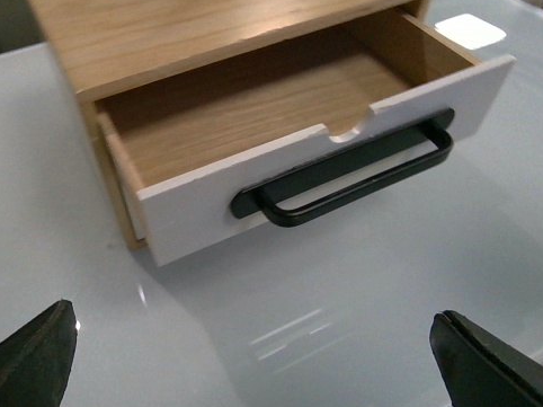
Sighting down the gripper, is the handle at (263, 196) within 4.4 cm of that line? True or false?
False
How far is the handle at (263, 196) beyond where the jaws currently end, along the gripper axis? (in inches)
~8.1 in
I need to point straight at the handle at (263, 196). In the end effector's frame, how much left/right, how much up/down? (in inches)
1.1 in right, then 2.8 in down
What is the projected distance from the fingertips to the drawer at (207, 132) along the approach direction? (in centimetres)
~31.3 cm
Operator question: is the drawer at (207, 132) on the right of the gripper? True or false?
False
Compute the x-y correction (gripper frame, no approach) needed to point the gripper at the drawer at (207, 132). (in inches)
0.5 in left, then 2.3 in down
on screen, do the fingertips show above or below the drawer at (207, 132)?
Below
